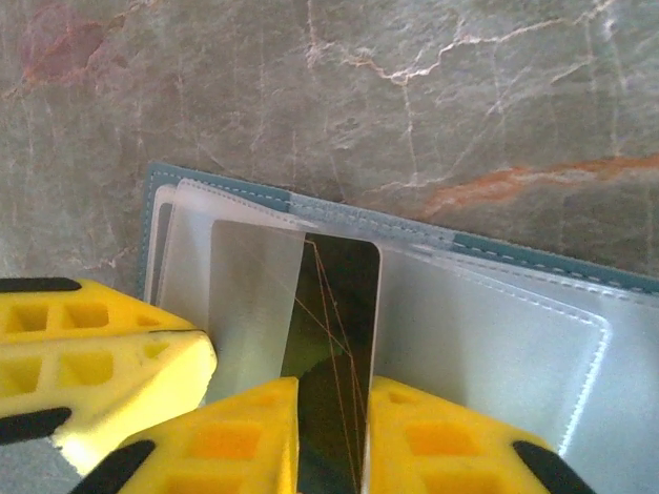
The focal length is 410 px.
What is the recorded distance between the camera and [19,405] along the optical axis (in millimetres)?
77

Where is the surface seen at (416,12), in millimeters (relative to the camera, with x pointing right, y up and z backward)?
(19, 52, -90)

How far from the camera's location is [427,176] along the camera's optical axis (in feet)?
0.299

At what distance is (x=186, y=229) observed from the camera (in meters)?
0.131

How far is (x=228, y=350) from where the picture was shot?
11.8 centimetres

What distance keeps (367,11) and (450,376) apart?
0.085 m

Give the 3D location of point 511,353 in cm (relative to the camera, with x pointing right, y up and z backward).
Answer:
(3.6, -2.1, -8.2)

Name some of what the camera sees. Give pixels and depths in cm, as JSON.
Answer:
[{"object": "dark card", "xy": [344, 299], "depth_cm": 9.3}]

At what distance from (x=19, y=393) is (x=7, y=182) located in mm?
157

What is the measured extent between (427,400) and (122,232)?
0.125m

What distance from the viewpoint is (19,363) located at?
0.279 feet

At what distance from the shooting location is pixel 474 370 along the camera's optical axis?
3.35 inches

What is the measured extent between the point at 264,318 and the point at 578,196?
7.7 centimetres

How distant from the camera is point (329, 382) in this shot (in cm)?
9.4

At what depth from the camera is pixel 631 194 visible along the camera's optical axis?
0.072 m

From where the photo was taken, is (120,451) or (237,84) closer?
(120,451)

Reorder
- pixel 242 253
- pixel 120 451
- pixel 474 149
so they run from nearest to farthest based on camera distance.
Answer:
pixel 120 451
pixel 474 149
pixel 242 253

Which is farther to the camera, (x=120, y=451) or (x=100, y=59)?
(x=100, y=59)
